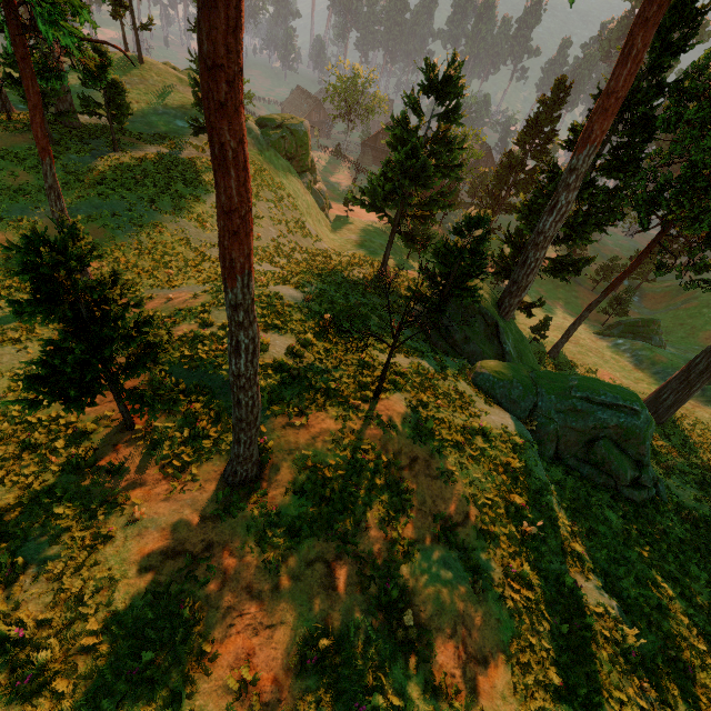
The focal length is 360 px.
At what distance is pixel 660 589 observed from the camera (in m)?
11.4

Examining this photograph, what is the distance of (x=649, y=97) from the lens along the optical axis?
2184cm

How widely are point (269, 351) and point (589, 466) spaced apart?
15.1m

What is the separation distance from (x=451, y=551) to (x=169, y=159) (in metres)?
32.7

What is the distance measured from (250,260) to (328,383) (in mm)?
7518

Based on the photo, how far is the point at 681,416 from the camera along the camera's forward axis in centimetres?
2912

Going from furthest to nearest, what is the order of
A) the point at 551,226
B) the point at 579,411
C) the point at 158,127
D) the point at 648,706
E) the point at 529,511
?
1. the point at 158,127
2. the point at 551,226
3. the point at 579,411
4. the point at 529,511
5. the point at 648,706

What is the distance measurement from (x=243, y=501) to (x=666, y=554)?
15638 mm

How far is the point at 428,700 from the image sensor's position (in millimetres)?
6613

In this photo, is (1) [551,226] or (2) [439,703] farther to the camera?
(1) [551,226]

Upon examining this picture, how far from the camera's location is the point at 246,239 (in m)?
4.89

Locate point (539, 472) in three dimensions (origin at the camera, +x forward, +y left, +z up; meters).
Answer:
(13.21, -6.83, -4.36)

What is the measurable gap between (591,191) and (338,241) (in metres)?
25.6

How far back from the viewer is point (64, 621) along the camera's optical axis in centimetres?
626

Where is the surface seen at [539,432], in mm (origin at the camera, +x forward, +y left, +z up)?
(16672, -8622, -3621)

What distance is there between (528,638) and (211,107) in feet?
37.4

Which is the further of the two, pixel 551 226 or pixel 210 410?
pixel 551 226

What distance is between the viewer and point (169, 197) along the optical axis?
24.6m

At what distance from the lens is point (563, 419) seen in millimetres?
16547

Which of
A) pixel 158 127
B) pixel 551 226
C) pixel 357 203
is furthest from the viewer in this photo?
pixel 158 127

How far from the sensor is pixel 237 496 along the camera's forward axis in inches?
348

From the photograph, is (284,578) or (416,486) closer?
(284,578)

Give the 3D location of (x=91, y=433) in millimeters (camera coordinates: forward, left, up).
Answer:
(10453, 7758, -2303)
